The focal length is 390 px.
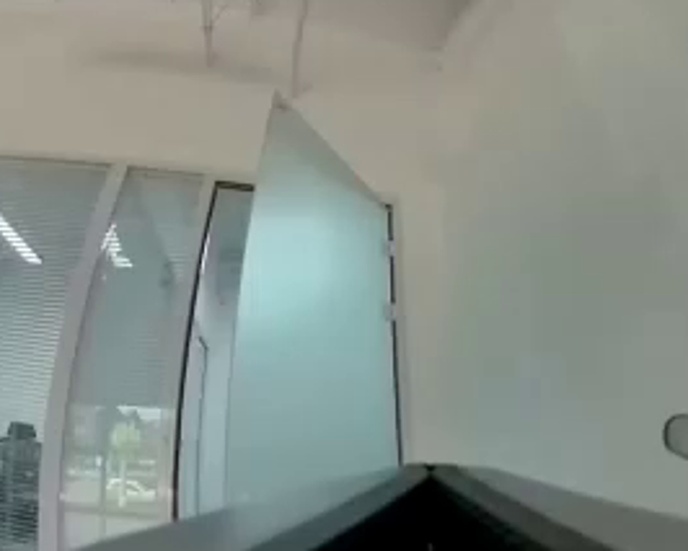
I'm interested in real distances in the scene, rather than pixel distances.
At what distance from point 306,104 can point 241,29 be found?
805mm

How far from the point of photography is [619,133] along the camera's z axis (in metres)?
0.855

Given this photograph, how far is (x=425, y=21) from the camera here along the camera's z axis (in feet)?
7.836

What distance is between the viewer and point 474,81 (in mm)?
1925

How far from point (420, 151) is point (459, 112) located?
0.321 metres

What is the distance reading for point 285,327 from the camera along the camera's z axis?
3.832 feet

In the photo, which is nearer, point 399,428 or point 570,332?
point 570,332

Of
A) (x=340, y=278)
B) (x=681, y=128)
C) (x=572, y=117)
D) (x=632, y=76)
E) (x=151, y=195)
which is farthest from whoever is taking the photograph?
(x=151, y=195)

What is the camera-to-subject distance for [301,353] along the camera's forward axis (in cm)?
120.2

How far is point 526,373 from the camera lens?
1.109m

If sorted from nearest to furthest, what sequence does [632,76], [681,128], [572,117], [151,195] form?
[681,128], [632,76], [572,117], [151,195]

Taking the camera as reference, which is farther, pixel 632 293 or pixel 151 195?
pixel 151 195

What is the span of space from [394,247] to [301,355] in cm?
88.9

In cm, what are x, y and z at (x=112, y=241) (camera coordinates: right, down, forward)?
(-102.2, -14.3, 166.8)

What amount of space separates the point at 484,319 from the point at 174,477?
131.8cm

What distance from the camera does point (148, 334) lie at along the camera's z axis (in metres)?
1.552

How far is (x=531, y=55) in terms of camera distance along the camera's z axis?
1.366 meters

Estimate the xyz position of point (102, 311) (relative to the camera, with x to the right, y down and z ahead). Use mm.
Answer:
(-997, 146, 1549)

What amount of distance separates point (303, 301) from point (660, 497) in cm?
110.5

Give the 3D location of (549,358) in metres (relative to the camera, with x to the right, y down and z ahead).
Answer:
(0.594, 0.250, 1.020)

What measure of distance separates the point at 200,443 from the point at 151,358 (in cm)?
38.0

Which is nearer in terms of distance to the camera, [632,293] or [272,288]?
[632,293]

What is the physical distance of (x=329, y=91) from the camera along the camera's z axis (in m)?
2.261
